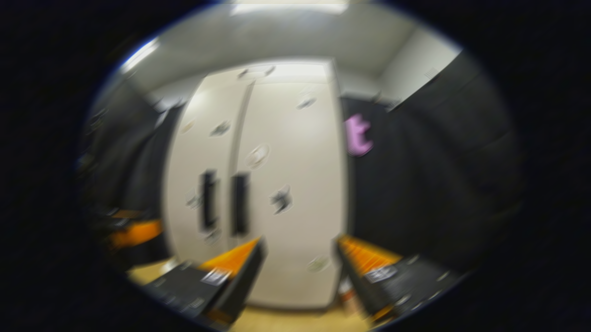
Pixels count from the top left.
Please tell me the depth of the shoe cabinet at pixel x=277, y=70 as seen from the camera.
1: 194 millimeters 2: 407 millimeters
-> 2
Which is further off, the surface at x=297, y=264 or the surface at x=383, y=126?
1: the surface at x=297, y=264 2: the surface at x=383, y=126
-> 2
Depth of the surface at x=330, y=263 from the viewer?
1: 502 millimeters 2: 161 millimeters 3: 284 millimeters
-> 3
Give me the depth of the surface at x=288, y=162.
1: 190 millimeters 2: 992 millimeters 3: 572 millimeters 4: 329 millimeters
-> 4
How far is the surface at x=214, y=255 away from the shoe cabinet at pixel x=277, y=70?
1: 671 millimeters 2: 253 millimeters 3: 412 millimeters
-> 1
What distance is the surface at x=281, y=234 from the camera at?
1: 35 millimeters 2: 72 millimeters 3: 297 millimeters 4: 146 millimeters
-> 3
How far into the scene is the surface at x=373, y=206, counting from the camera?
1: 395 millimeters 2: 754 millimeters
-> 2
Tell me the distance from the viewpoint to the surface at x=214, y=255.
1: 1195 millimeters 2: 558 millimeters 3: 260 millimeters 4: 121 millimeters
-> 3
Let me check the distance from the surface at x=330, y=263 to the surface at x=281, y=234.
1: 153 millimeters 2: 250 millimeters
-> 1
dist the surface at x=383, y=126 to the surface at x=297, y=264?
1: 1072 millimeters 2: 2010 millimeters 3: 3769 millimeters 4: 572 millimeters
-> 1
